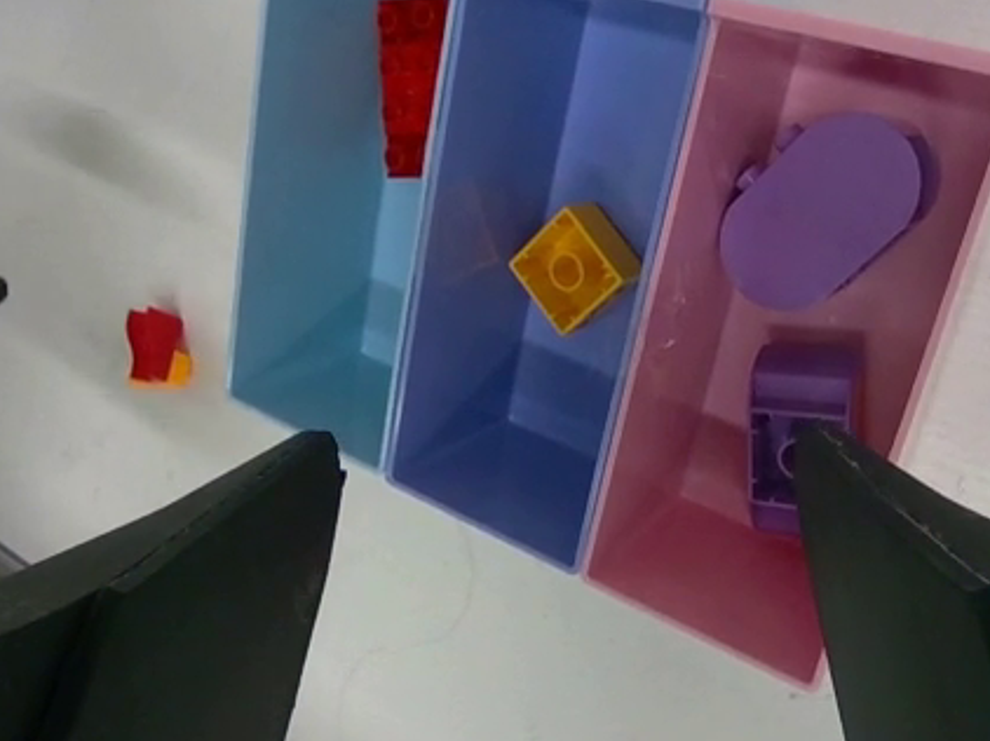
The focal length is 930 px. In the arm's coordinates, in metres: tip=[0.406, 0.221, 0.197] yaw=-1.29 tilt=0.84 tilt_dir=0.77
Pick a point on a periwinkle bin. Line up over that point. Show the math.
Periwinkle bin: at (564, 97)
Spot straight below the gripper: (824, 312)
Gap right in the picture: about -0.089 m
Gap up in the picture: about 0.070 m
Picture right, in the arm's axes = (cos(yaw), sin(yaw)) = (cos(-1.29), sin(-1.29)) = (0.277, -0.961)
Picture up, in the arm's axes = (-sin(yaw), cos(yaw)) = (0.961, 0.277)
Move = gap right * picture right + gap up * picture up = -0.089 * (0.277, -0.961) + 0.070 * (0.961, 0.277) = (0.043, 0.105) m
Target = tip + move = (0.406, 0.221) + (0.043, 0.105) = (0.449, 0.326) m
Distance to move = sqrt(0.043^2 + 0.105^2) = 0.113 m
Lined up to begin with (within 0.02 m)? 0.113 >= 0.02, so no
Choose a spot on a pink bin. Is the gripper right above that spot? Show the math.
Pink bin: at (679, 552)
Spot straight below the gripper: (824, 312)
Gap right in the picture: about -0.036 m
Gap up in the picture: about -0.075 m
Picture right, in the arm's axes = (cos(yaw), sin(yaw)) = (cos(-1.29), sin(-1.29)) = (0.277, -0.961)
Picture up, in the arm's axes = (-sin(yaw), cos(yaw)) = (0.961, 0.277)
Move = gap right * picture right + gap up * picture up = -0.036 * (0.277, -0.961) + (-0.075) * (0.961, 0.277) = (-0.082, 0.014) m
Target = tip + move = (0.406, 0.221) + (-0.082, 0.014) = (0.324, 0.235) m
Distance to move = sqrt((-0.082)^2 + 0.014^2) = 0.083 m
Lined up (within 0.02 m)? 0.083 >= 0.02, so no
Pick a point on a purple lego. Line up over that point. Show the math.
Purple lego: at (845, 188)
Spot straight below the gripper: (824, 312)
Gap right in the picture: about 0.013 m
Gap up in the picture: about 0.039 m
Picture right, in the arm's axes = (cos(yaw), sin(yaw)) = (cos(-1.29), sin(-1.29)) = (0.277, -0.961)
Picture up, in the arm's axes = (-sin(yaw), cos(yaw)) = (0.961, 0.277)
Move = gap right * picture right + gap up * picture up = 0.013 * (0.277, -0.961) + 0.039 * (0.961, 0.277) = (0.041, -0.002) m
Target = tip + move = (0.406, 0.221) + (0.041, -0.002) = (0.447, 0.219) m
Distance to move = sqrt(0.041^2 + (-0.002)^2) = 0.041 m
Lined up to begin with (within 0.02 m)? 0.041 >= 0.02, so no
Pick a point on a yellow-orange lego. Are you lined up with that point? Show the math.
Yellow-orange lego: at (575, 266)
Spot straight below the gripper: (824, 312)
Gap right in the picture: about -0.077 m
Gap up in the picture: about 0.014 m
Picture right, in the arm's axes = (cos(yaw), sin(yaw)) = (cos(-1.29), sin(-1.29)) = (0.277, -0.961)
Picture up, in the arm's axes = (-sin(yaw), cos(yaw)) = (0.961, 0.277)
Move = gap right * picture right + gap up * picture up = -0.077 * (0.277, -0.961) + 0.014 * (0.961, 0.277) = (-0.008, 0.078) m
Target = tip + move = (0.406, 0.221) + (-0.008, 0.078) = (0.398, 0.299) m
Distance to move = sqrt((-0.008)^2 + 0.078^2) = 0.078 m
Lined up (within 0.02 m)? 0.078 >= 0.02, so no
